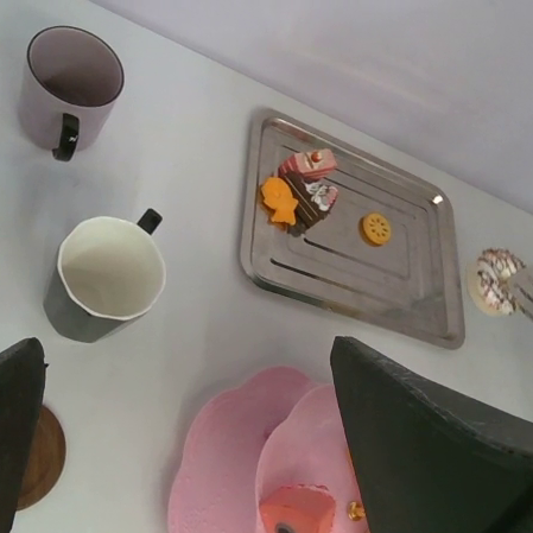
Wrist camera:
Which vertical rule-of-thirds line is the mauve mug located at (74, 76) nearer to: right or left? Answer: left
Dragging the mauve mug to the right in the image: away from the centre or toward the centre? Answer: toward the centre
